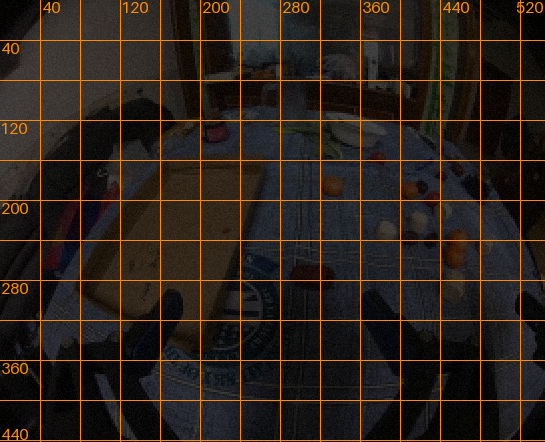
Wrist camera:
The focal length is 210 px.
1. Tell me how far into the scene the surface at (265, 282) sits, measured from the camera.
218 mm or so.
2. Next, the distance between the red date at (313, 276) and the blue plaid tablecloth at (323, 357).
My estimate is 80 mm.
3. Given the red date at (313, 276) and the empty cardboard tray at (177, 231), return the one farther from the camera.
Farther: the empty cardboard tray
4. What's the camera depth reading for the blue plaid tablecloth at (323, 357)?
The depth is 159 mm.
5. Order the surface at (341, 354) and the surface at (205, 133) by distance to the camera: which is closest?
The surface at (341, 354) is the nearer one.
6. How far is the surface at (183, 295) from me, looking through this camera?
Depth: 207 mm.
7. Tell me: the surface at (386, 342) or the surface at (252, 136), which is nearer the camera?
The surface at (386, 342), by the look of it.
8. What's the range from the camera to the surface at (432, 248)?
Approximately 233 mm.
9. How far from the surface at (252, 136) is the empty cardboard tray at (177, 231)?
Somewhere around 326 mm.
